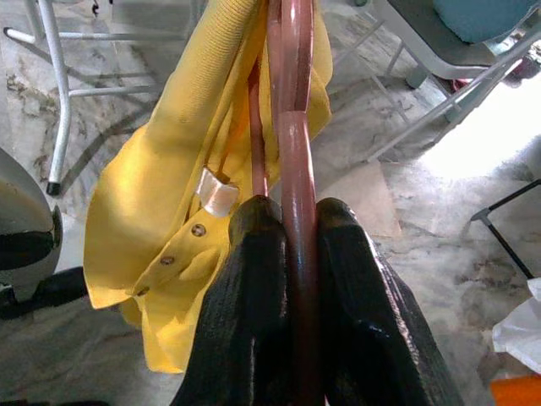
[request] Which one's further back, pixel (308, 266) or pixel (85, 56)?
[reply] Pixel (85, 56).
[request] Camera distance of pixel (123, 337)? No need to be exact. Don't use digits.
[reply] Seventy-two centimetres.
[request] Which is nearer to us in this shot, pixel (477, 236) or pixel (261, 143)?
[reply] Pixel (261, 143).
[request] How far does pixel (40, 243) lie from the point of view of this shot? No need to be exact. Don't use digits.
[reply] Forty-four centimetres.
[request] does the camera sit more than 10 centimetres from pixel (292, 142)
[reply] No.
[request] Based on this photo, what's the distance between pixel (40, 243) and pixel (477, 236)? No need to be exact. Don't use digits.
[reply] One hundred twenty-five centimetres.
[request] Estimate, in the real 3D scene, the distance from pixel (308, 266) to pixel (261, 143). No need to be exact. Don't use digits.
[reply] Seven centimetres.
